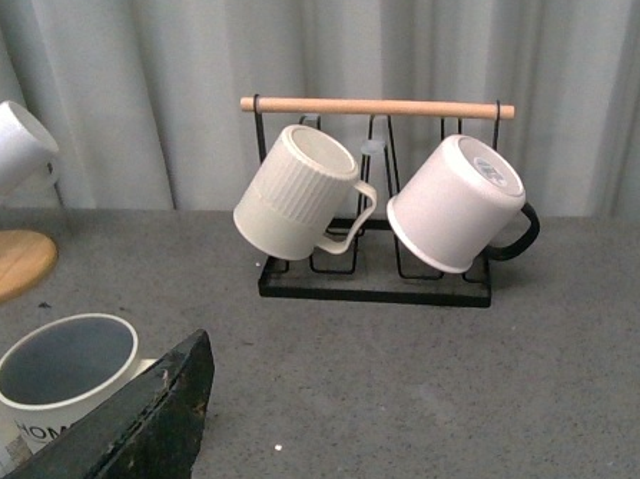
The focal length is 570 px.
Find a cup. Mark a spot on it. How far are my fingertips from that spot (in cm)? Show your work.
Where the fingertips would meet: pixel (433, 345), depth ≈ 10.0 cm
Cup: pixel (307, 175), depth ≈ 46.4 cm
Ahead = object depth − fingertip depth = 46.4 − 10.0 = 36.4 cm
Right of the fingertips ≈ -7.5 cm
Down from the fingertips ≈ -5.7 cm
Distance = √(ahead² + right² + down²) = √(36.4² + (-7.5)² + (-5.7)²) = 37.6 cm
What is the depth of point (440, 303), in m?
0.55
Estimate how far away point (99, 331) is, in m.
0.38
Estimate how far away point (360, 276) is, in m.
0.58
